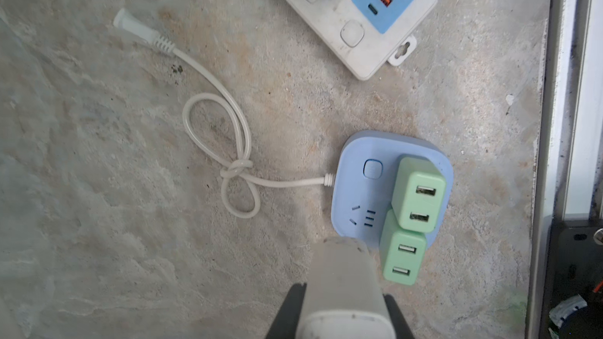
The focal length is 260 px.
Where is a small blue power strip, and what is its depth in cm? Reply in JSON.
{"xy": [372, 154], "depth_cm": 21.6}
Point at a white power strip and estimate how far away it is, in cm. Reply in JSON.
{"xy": [364, 48], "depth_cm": 19.9}
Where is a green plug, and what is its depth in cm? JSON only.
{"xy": [418, 194], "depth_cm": 17.2}
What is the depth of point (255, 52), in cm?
23.4
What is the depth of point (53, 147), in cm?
28.4
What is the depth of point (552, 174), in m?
0.229
